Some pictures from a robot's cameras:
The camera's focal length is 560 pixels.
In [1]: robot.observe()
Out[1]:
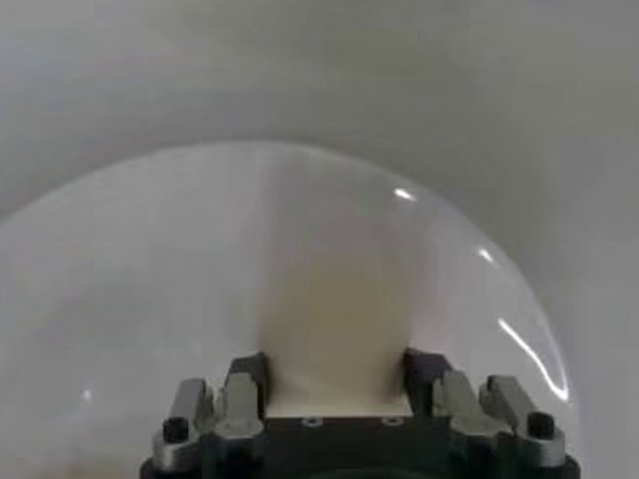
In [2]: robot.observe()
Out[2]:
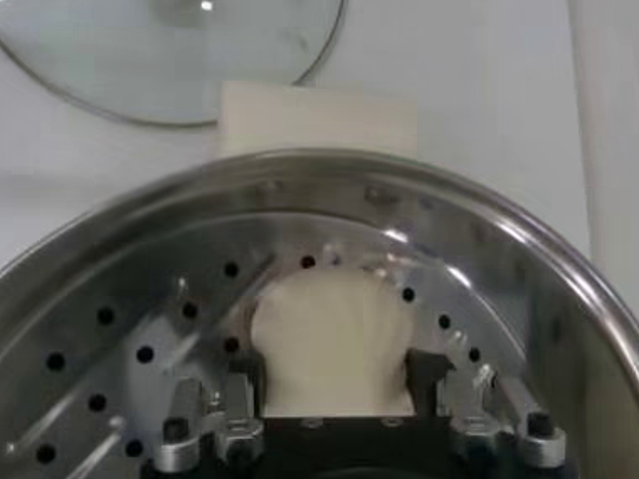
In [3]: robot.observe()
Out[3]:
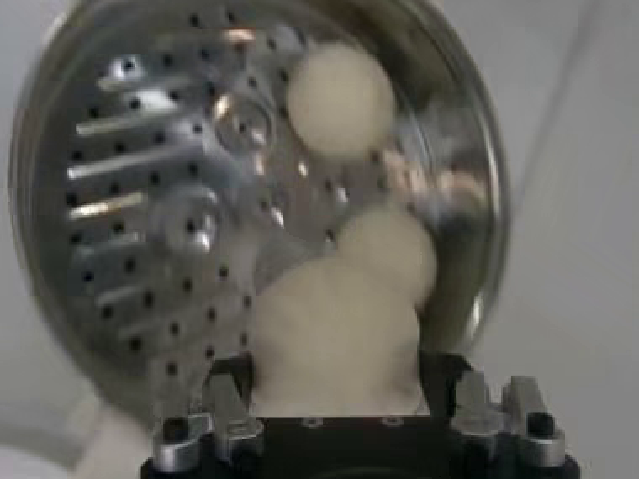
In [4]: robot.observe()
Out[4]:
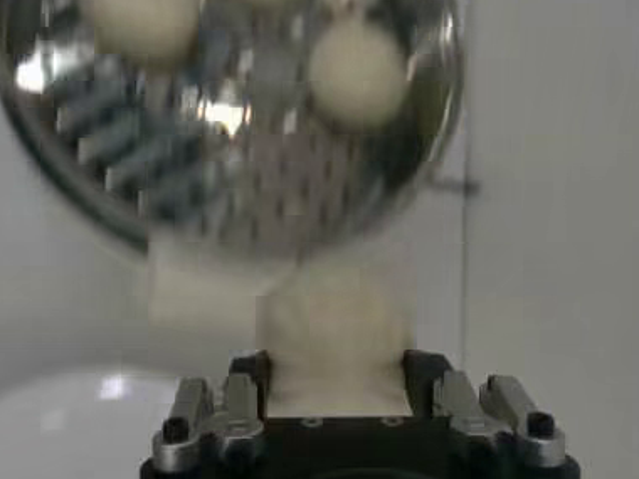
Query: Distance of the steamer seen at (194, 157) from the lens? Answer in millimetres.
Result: 370 mm.
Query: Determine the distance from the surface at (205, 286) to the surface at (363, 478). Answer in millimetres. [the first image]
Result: 122 mm.
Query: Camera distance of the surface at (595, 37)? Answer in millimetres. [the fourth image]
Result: 518 mm.
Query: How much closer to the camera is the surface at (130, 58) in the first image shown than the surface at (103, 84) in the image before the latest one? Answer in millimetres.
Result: 94 mm.
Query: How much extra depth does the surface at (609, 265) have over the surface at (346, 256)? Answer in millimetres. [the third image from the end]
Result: 225 mm.
